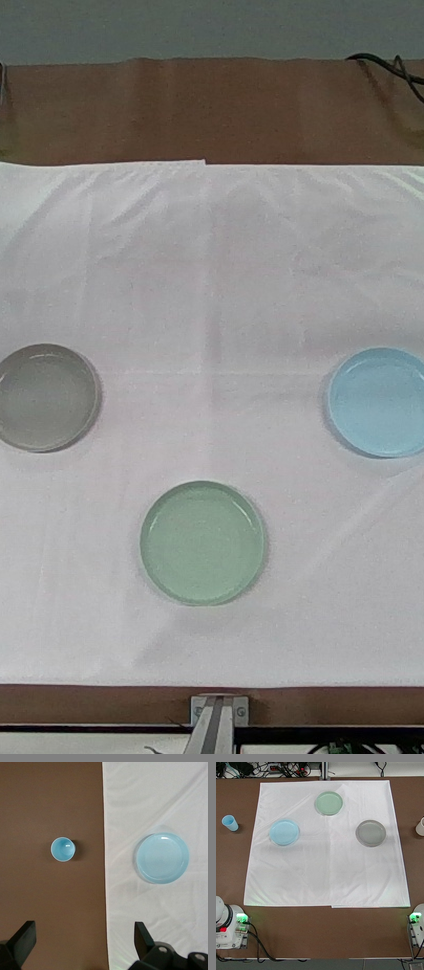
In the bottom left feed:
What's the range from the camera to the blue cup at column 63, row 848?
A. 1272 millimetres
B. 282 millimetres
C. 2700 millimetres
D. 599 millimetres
D

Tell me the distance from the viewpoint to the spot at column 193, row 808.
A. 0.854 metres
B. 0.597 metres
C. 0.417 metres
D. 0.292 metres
B

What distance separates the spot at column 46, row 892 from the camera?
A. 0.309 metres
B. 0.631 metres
B

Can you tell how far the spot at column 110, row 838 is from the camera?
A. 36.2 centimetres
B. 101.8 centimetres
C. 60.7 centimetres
C

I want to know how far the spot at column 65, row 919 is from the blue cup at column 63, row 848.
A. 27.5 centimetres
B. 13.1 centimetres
A

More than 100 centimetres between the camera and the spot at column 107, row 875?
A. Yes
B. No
B

